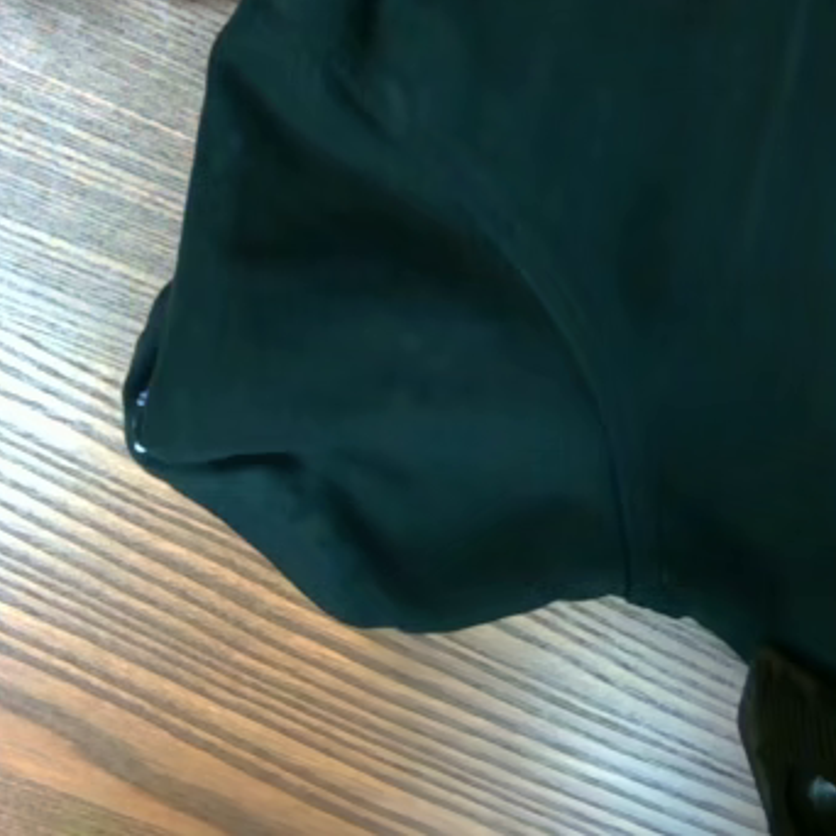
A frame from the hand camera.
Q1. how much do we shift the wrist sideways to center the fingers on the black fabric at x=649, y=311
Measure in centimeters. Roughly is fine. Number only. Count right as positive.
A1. 7

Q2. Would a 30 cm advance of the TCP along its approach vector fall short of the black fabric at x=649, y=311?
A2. No

